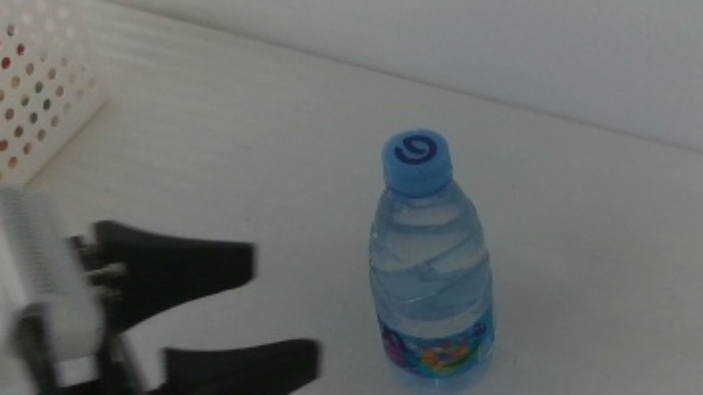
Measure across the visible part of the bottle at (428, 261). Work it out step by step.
Actual size ≈ 6.1 cm
Endpoints: (369, 269), (487, 254)
Size in the image = √((487 - 369)² + (269 - 254)²) = 119 px
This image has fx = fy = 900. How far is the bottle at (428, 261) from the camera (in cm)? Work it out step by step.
Depth = focal length × actual size / size in the image = 900 × 6.1 / 119 = 46.1 cm
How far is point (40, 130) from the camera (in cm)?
65.7
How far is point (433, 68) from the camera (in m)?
0.715
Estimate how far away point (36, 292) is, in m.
0.301
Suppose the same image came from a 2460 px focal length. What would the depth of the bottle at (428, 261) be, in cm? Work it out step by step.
Depth = focal length × actual size / size in the image = 2460 × 6.1 / 119 = 126.1 cm
